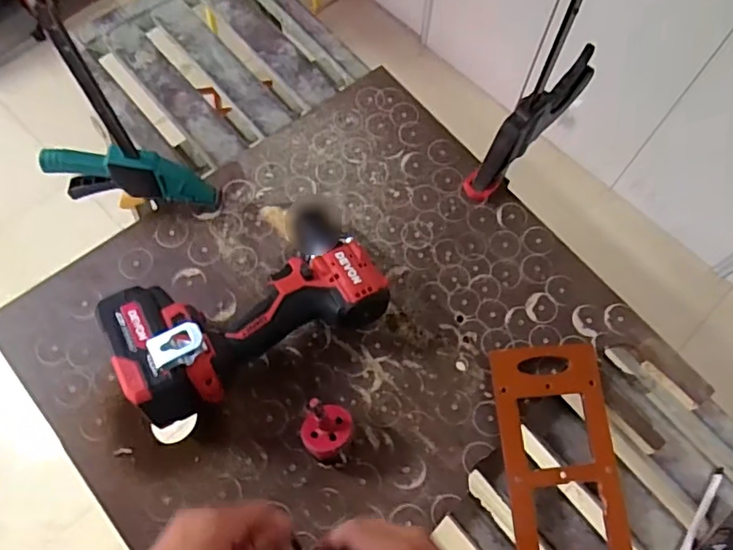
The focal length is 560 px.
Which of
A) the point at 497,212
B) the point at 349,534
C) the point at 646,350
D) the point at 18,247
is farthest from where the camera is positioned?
the point at 18,247

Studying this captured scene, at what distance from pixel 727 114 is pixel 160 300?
1.405 meters

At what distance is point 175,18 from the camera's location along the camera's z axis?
2.575ft

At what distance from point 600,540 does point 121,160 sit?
603 mm

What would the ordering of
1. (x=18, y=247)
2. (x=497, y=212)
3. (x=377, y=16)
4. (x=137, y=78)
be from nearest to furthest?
(x=497, y=212) < (x=137, y=78) < (x=18, y=247) < (x=377, y=16)

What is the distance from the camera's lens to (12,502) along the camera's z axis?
1.369m

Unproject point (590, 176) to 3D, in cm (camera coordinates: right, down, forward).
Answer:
(69.7, -30.2, 175.1)

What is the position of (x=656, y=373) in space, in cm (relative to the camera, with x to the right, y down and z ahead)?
(31.1, 10.6, 58.9)

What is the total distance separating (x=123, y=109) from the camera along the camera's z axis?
721 millimetres

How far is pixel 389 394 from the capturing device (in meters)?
0.564

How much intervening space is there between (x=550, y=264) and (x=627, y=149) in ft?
3.833

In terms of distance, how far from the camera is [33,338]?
578mm

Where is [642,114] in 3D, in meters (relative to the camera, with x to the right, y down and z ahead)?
(0.734, -0.423, 1.505)

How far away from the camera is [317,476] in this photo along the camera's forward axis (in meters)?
0.533

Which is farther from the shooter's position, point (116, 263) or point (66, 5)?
point (66, 5)

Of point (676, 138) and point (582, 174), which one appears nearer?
point (676, 138)

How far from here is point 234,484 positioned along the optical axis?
526 mm

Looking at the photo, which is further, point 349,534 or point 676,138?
point 676,138

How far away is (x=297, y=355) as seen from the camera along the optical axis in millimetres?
579

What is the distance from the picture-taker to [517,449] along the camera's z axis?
541 mm

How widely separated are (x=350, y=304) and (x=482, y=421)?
180 millimetres

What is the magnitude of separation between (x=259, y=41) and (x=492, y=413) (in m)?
0.563

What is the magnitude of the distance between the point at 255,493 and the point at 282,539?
158mm
